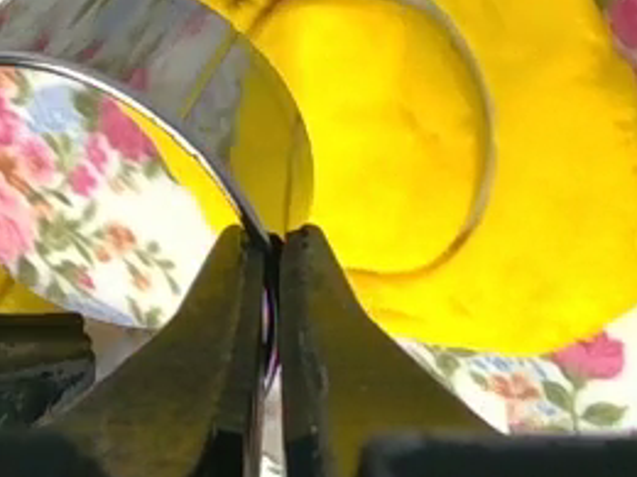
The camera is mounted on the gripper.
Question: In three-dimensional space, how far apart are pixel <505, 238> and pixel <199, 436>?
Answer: It's about 0.146 meters.

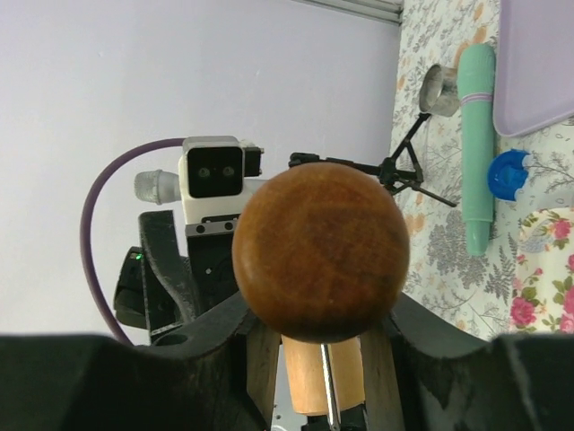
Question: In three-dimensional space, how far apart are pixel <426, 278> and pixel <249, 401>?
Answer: It's about 0.498 meters.

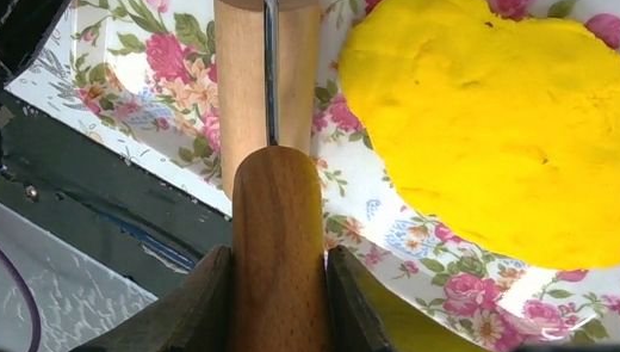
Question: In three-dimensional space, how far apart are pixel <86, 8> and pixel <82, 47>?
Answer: It's about 0.021 meters.

